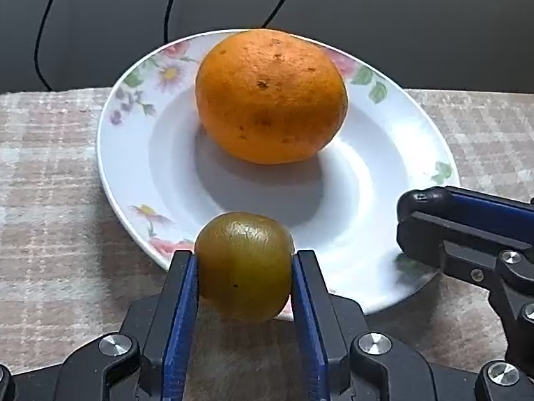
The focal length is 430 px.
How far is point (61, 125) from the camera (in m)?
0.22
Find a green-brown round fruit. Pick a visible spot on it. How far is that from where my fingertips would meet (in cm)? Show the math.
Where the fingertips would meet: pixel (244, 265), depth ≈ 13.1 cm
Green-brown round fruit: pixel (243, 251), depth ≈ 11.4 cm
Forward = object depth − fingertip depth = 11.4 − 13.1 = -1.7 cm
Right of the fingertips ≈ 0.0 cm
Down from the fingertips ≈ -0.8 cm
Total distance = √(forward² + right² + down²) = √((-1.7)² + 0.0² + (-0.8)²) = 1.9 cm
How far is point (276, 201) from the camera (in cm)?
20.6
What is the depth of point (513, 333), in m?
0.09
